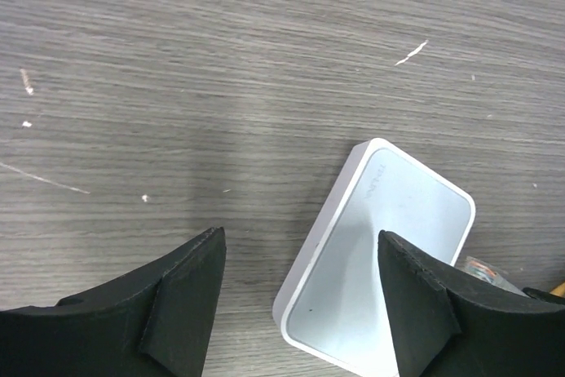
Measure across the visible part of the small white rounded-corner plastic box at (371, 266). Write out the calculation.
Physical size ~ 10.2 cm
Opposite edges: (326, 360), (421, 164)
Size in the image = sqrt((421 - 326)**2 + (360 - 164)**2) = 218 px
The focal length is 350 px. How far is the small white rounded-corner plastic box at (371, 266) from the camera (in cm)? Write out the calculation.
Depth = focal length * physical size / size in the image = 350 * 10.2 / 218 = 16.4 cm
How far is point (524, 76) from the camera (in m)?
0.218
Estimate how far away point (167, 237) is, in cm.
16.2
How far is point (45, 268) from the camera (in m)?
0.148
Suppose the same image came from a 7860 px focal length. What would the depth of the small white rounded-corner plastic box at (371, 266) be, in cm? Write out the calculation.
Depth = focal length * physical size / size in the image = 7860 * 10.2 / 218 = 367.8 cm
